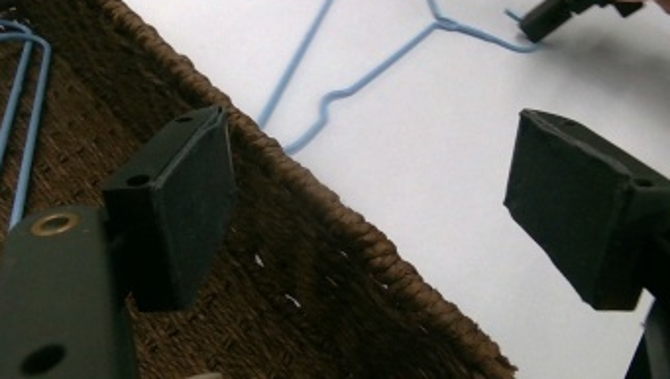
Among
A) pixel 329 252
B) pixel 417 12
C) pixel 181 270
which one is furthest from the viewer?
pixel 417 12

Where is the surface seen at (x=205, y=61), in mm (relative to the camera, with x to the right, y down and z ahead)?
(-98, -97, 323)

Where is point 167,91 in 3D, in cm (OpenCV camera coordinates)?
(-6.7, -3.9, 17.1)

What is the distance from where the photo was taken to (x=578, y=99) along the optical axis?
35.2 cm

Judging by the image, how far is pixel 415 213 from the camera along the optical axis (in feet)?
0.891

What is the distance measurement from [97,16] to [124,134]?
0.105m

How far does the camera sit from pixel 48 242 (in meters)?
0.070

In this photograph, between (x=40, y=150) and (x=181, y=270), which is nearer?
(x=181, y=270)

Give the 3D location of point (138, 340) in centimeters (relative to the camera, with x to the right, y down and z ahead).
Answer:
(-9.4, 7.3, 20.9)

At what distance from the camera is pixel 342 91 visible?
0.323 m

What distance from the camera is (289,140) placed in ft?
0.955

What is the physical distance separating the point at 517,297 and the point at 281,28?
272mm

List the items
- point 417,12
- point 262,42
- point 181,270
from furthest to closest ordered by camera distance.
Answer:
point 417,12, point 262,42, point 181,270

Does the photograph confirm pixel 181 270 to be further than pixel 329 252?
No

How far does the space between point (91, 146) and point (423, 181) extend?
21.2 centimetres

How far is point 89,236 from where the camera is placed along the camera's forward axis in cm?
7.1

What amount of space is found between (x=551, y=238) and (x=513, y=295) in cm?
17.1

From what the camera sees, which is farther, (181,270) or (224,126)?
(224,126)

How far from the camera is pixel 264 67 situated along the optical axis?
0.327 meters

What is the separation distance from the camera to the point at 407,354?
5.61 inches

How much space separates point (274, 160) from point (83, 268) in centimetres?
7.8

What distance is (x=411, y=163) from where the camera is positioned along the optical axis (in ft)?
0.960

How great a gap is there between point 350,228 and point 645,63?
417 millimetres
